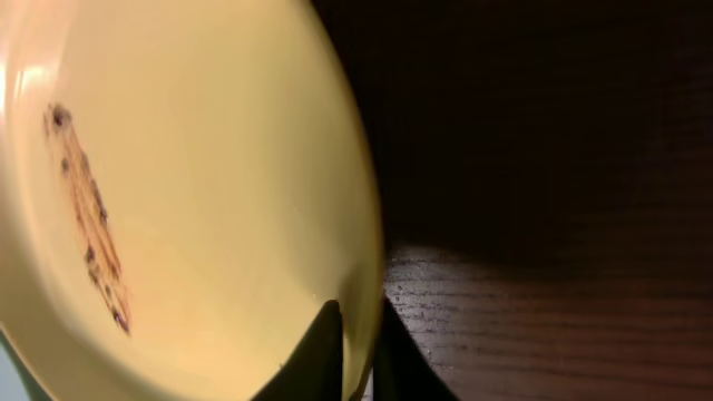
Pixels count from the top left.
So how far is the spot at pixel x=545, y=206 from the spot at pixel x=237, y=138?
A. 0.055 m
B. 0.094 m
B
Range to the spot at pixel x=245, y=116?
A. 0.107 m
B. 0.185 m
A
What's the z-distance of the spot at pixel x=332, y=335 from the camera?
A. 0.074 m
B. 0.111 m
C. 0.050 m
A
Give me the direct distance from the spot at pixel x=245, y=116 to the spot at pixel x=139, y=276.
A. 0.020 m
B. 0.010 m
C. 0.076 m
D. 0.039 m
C
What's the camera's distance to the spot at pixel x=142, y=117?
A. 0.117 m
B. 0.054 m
A
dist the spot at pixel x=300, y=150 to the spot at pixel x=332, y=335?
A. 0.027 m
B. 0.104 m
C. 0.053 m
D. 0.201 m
C
